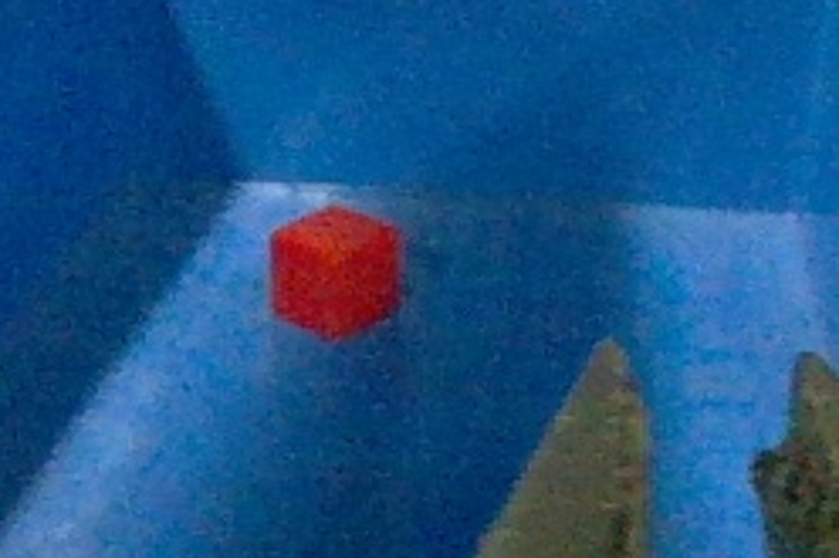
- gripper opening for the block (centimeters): 4.9
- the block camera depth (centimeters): 50.5
